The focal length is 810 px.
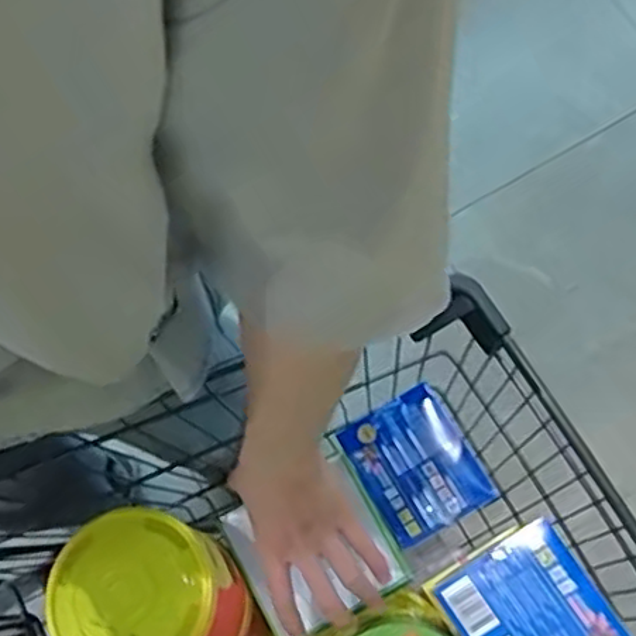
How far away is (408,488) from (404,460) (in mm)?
28

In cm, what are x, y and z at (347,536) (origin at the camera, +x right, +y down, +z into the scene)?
(2.3, 17.2, 61.9)

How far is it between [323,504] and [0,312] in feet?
1.163

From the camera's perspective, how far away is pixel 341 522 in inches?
24.27

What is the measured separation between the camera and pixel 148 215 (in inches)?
13.14

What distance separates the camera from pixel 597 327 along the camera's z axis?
1.622 metres

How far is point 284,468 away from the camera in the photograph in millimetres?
545

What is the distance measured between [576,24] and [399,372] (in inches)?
57.11

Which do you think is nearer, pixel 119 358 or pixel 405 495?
pixel 119 358

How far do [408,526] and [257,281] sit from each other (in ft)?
1.516

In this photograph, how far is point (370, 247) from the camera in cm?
34.7

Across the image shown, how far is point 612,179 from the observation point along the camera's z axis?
177.5 cm

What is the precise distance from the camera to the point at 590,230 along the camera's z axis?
67.75 inches

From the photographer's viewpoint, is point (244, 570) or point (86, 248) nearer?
point (86, 248)

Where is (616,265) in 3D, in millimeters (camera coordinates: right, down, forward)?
(602, -100, 1677)

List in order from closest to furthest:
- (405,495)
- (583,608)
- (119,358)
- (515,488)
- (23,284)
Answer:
(23,284) < (119,358) < (583,608) < (405,495) < (515,488)

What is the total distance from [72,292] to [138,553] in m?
0.368

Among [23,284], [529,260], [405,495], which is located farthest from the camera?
[529,260]

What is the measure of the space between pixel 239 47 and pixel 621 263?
5.083 feet

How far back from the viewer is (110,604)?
622 millimetres

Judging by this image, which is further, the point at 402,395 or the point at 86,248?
the point at 402,395

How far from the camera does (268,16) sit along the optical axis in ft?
0.854

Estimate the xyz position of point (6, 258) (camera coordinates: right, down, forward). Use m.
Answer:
(-0.113, -0.021, 0.294)
